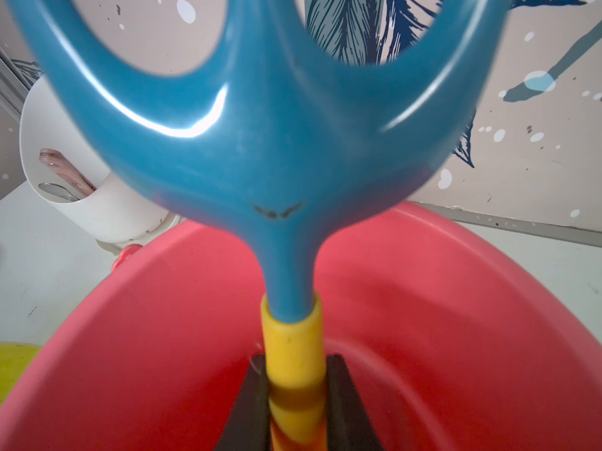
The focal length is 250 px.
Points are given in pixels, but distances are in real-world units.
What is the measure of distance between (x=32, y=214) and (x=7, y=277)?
0.369 ft

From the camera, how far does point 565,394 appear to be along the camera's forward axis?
0.089 metres

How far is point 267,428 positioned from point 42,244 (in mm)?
473

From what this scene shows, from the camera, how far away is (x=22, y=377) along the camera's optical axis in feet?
0.307

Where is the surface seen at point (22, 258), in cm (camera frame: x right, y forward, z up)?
(-39.2, 35.9, -4.2)

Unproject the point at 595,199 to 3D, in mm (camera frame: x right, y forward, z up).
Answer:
(375, 317, 31)

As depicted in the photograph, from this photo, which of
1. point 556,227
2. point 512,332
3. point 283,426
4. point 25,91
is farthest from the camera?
point 25,91

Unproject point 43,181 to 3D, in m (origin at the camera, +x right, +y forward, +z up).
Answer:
(-0.282, 0.278, 0.045)

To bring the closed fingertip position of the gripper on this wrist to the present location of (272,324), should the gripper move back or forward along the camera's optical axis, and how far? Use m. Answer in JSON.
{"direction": "back", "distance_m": 0.029}

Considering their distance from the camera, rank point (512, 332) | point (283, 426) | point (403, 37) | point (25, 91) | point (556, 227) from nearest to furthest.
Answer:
point (283, 426)
point (512, 332)
point (403, 37)
point (556, 227)
point (25, 91)

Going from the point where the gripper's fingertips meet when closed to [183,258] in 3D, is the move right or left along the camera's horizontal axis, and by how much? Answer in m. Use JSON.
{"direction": "left", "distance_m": 0.061}

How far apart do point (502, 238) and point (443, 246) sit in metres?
0.270

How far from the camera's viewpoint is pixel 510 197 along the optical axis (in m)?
0.347

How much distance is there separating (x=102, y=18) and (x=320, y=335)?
1.602 feet

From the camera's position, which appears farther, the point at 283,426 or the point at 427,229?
the point at 427,229

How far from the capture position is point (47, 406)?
0.304 feet

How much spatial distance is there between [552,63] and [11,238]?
0.720 meters

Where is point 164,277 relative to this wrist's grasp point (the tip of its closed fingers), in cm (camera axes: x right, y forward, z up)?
(-6.8, 2.9, 2.6)

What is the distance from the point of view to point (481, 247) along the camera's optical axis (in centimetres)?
11.3

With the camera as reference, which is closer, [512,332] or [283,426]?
[283,426]

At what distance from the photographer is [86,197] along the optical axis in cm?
25.9

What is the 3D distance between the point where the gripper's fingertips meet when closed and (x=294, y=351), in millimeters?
34

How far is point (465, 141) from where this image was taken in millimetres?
324

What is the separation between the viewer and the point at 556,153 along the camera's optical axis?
11.84 inches

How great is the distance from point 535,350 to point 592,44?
0.993ft

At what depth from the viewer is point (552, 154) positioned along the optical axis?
302 mm

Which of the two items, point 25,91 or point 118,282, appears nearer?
point 118,282
